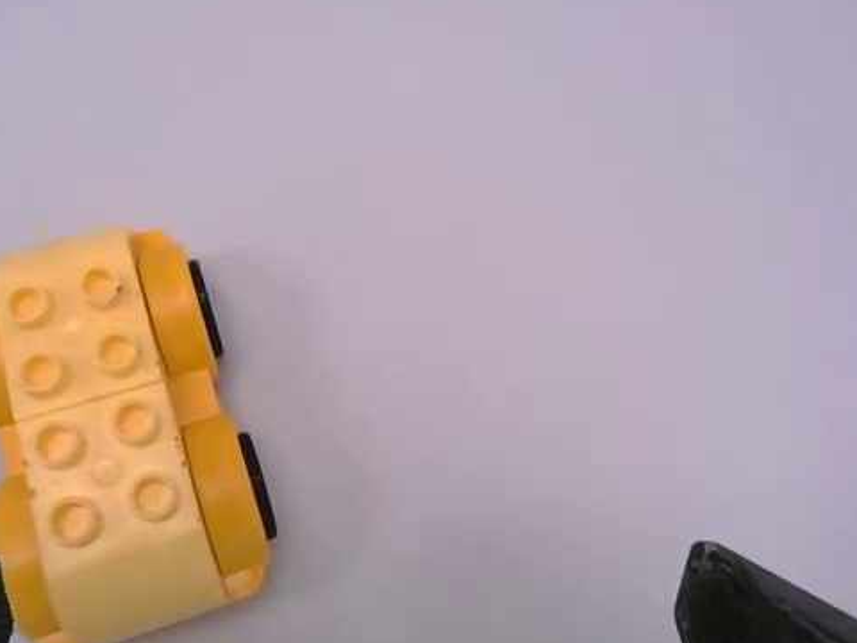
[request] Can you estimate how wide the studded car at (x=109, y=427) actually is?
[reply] About 51 mm, judging by the image.
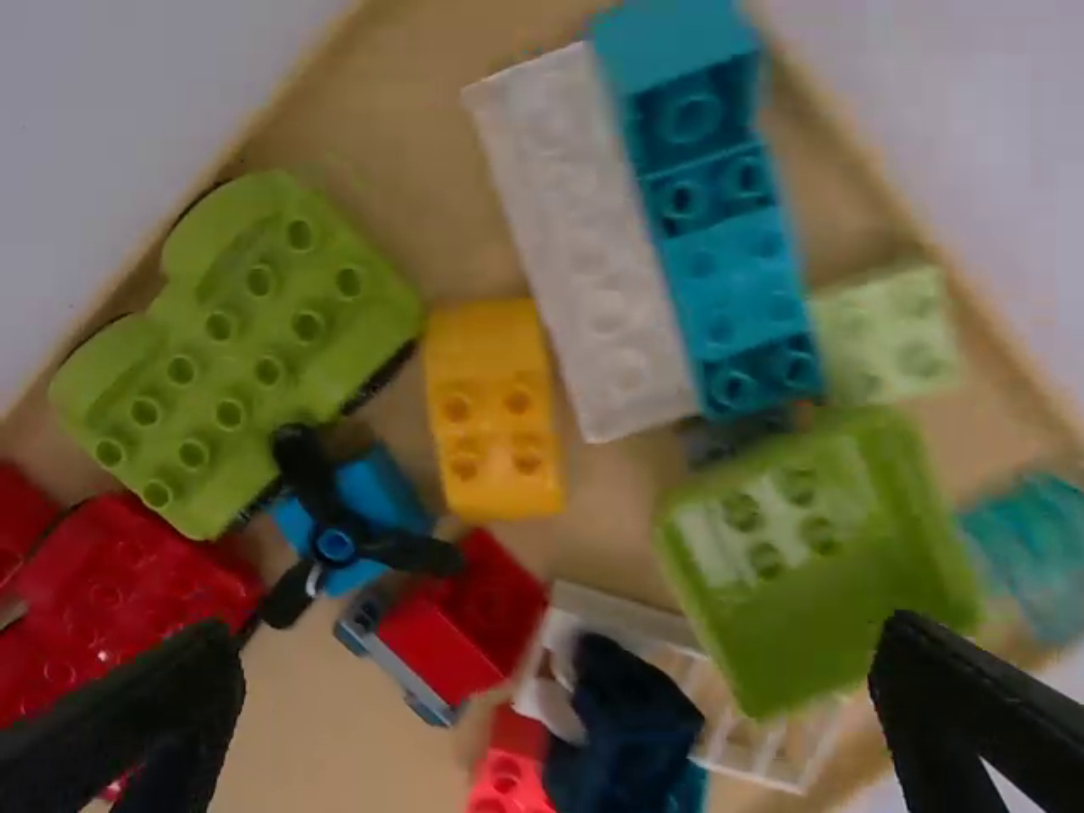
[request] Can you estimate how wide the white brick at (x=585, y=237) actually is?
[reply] About 34 mm, judging by the image.
